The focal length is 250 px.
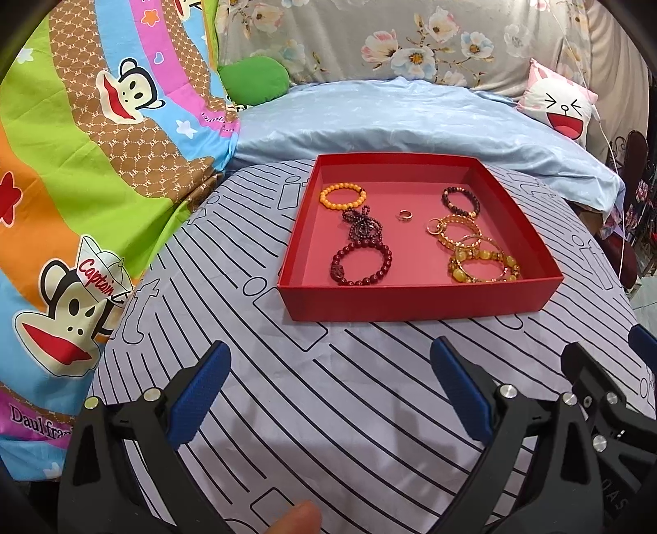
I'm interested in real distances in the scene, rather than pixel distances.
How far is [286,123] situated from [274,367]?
572 millimetres

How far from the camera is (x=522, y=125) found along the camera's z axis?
56.2 cm

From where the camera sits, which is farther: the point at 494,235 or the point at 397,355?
the point at 494,235

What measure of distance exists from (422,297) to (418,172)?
0.241 meters

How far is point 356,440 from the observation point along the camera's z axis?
143 mm

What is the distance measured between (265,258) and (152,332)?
0.506 ft

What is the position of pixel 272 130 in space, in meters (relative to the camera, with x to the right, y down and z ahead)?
(-0.130, -0.320, 0.517)

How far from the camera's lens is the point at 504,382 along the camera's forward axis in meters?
0.148

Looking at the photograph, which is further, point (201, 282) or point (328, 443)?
point (201, 282)

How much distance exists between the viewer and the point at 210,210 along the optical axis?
371mm

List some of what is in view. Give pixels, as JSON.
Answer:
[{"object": "yellow bead bracelet", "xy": [485, 265]}, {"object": "orange bead bracelet", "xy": [343, 196]}, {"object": "cartoon-monkey blanket", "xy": [82, 185]}, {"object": "black bead bracelet", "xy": [460, 201]}, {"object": "dark purple bead string", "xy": [364, 224]}, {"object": "small ring", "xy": [405, 215]}]

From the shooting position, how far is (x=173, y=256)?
301 millimetres

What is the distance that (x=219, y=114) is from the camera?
0.577 m

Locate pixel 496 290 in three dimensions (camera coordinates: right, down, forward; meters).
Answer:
(0.127, 0.017, 0.159)

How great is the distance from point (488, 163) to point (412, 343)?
486mm

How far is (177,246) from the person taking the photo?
12.47 inches

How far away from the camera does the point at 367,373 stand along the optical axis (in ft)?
0.581

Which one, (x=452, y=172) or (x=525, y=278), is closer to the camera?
(x=525, y=278)
